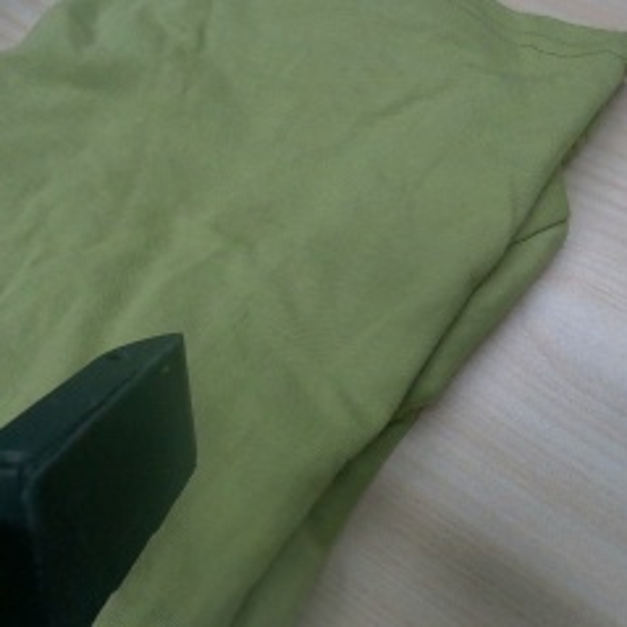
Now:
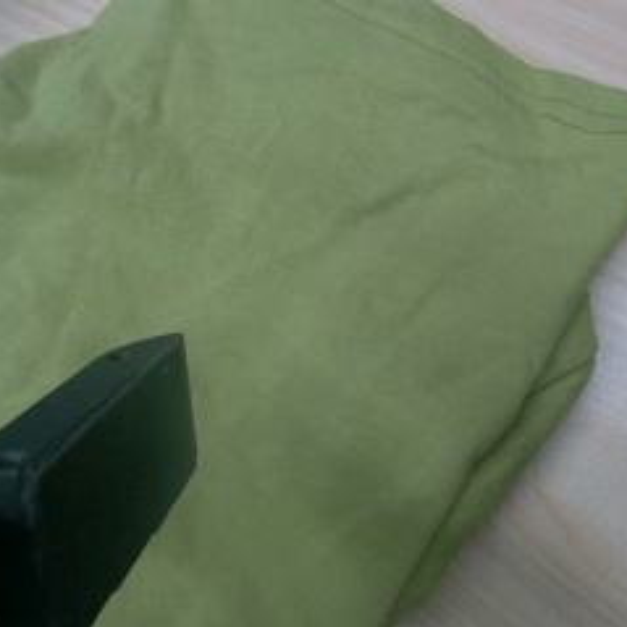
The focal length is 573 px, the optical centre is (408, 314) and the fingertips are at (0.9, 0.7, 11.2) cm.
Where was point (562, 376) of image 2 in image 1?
[542, 229]
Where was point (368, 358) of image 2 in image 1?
[384, 215]
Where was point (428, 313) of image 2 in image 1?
[433, 180]
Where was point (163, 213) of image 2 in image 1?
[209, 120]
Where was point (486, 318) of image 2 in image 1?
[479, 181]
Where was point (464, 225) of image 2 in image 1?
[460, 119]
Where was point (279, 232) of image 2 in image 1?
[307, 133]
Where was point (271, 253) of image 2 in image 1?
[300, 149]
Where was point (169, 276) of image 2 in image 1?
[214, 167]
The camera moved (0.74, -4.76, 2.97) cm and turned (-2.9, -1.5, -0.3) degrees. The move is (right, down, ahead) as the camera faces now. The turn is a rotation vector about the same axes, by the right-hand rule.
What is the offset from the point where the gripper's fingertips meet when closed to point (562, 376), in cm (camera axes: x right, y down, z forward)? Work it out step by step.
In image 1: (542, 229)
Lens distortion: small
With the camera's turn undone = (542, 229) rotated by (2.9, 1.5, 0.3) degrees = (560, 199)
Shift in y = 199 - 376 = -177 px
Pixels from centre = 199 - 314 = -115 px
Depth = (focal length * move down - pixels from centre * move ahead) / shift = (573 * (-4.76) - (-115) * 2.97) / (-177) = (-2727.48 - (-341.55)) / (-177) = -2385.93 / (-177) = 13.5 cm
Right of the camera = (x - centre x) * depth / focal length = (562 - 408) * 13.5 / 573 = 3.6 cm
Down from the camera = (y - centre y) * depth / focal length = (376 - 314) * 13.5 / 573 = 1.5 cm
From the fingertips = (right, down, depth) - fingertips = (3.6, 1.5, 13.5) - (0.9, 0.7, 11.2) = (2.7, 0.8, 2.3) cm
Would closing now pinch that exact spot? no
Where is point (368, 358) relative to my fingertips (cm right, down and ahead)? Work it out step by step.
In image 1: (384, 215)
Lens distortion: small
With the camera's turn undone = (384, 215) rotated by (2.9, 1.5, 0.3) degrees = (399, 185)
Shift in y = 185 - 358 = -173 px
Pixels from centre = 185 - 314 = -129 px
Depth = (focal length * move down - pixels from centre * move ahead) / shift = (573 * (-4.76) - (-129) * 2.97) / (-173) = (-2727.48 - (-383.13)) / (-173) = -2344.35 / (-173) = 13.6 cm
Right of the camera = (x - centre x) * depth / focal length = (368 - 408) * 13.6 / 573 = -0.9 cm
Down from the camera = (y - centre y) * depth / focal length = (358 - 314) * 13.6 / 573 = 1.0 cm
From the fingertips = (right, down, depth) - fingertips = (-0.9, 1.0, 13.6) - (0.9, 0.7, 11.2) = (-1.8, 0.3, 2.4) cm
Would closing now pinch that exact spot? no
